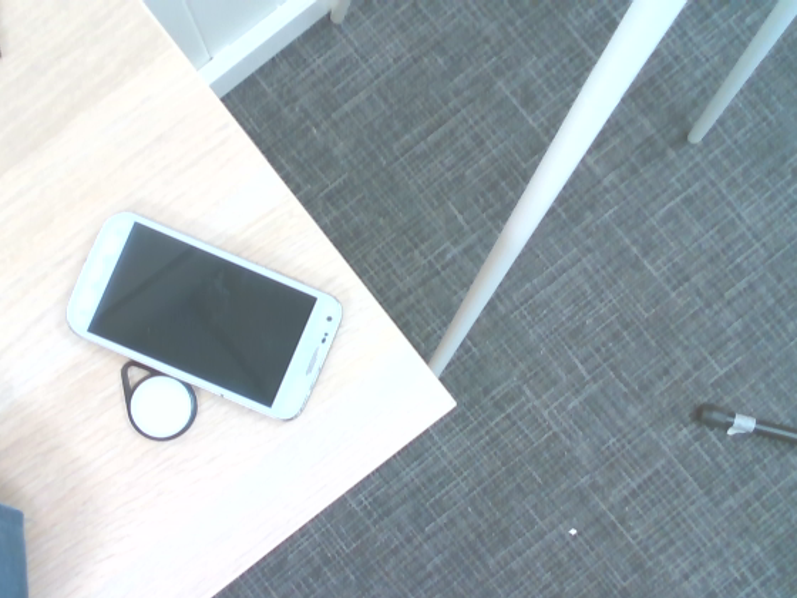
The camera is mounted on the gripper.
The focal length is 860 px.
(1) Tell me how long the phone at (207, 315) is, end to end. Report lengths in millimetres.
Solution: close to 131 mm
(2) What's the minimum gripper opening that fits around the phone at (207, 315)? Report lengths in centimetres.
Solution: I'd say 7.0 cm.
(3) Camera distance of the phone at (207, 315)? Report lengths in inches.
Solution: 17.3 in.
